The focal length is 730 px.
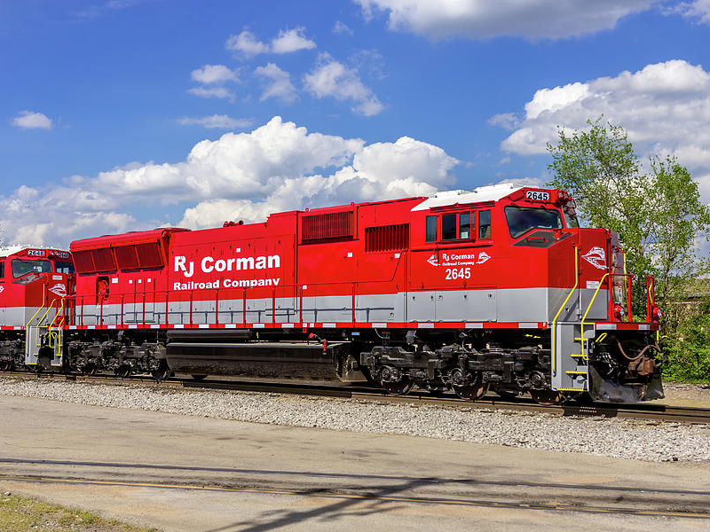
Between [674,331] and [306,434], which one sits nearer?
[306,434]

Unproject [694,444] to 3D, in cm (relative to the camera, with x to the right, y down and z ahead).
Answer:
(477, 251, 1030)

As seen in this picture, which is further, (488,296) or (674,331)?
(674,331)

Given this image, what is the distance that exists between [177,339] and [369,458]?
11.2 metres

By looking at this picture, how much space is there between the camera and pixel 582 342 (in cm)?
1283

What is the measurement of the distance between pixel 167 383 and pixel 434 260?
28.5 ft

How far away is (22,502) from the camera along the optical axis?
700cm

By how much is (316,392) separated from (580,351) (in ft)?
21.2

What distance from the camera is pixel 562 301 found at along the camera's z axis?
1348cm

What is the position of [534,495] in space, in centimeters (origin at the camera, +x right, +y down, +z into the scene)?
(181, 231, 738)

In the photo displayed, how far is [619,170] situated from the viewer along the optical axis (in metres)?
26.1

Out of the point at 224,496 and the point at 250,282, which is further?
the point at 250,282

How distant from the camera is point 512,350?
13.8 metres

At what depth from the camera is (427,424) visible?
1228 cm

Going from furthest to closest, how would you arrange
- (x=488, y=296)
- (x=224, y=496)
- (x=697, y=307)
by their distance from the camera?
(x=697, y=307), (x=488, y=296), (x=224, y=496)

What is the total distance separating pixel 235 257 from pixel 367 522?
12.9 metres

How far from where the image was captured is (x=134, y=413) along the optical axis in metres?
14.4

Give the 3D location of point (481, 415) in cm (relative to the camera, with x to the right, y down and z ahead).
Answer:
(224, 265, 1300)

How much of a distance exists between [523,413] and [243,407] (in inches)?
219

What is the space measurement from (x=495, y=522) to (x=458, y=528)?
40cm

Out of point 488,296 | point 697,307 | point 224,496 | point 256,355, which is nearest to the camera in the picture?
point 224,496

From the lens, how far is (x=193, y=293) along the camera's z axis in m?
19.5

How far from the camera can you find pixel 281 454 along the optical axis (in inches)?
382
